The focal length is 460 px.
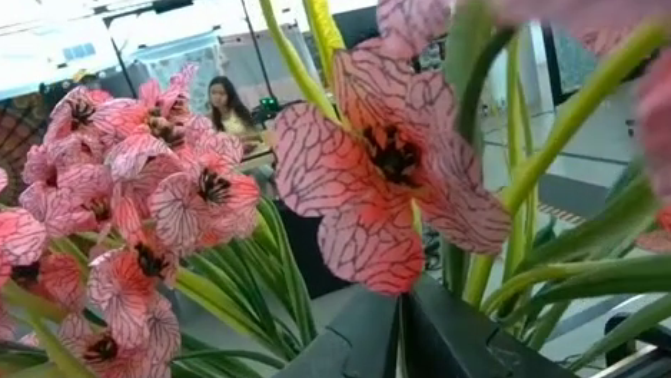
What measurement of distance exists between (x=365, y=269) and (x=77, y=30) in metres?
4.479

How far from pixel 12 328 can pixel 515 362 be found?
15.4cm

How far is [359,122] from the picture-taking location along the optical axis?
0.084m

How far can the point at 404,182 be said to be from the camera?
0.083 meters

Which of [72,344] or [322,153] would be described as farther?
[72,344]

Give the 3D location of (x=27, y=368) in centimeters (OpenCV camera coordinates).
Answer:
(-9.9, 5.8, 15.0)

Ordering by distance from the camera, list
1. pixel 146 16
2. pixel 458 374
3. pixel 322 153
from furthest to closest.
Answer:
1. pixel 146 16
2. pixel 322 153
3. pixel 458 374

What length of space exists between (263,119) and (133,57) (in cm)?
110.8

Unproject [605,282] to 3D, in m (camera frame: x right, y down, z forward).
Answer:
(0.060, 0.021, 0.098)

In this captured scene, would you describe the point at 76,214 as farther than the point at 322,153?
Yes

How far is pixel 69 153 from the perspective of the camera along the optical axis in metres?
0.161

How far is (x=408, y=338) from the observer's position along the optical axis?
0.299ft

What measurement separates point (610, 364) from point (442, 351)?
0.472 m

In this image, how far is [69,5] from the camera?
3.741 metres

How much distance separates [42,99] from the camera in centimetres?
417.1

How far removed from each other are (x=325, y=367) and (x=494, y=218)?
42 mm

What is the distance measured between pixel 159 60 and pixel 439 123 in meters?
3.845

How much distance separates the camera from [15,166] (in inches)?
164.23

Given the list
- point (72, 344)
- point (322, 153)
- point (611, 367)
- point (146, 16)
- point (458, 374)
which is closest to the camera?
point (458, 374)

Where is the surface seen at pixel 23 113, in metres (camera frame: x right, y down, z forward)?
(-2.702, -0.649, 4.153)

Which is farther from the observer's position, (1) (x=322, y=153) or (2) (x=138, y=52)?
(2) (x=138, y=52)

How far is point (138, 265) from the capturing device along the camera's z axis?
135 millimetres

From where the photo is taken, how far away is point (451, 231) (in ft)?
0.281
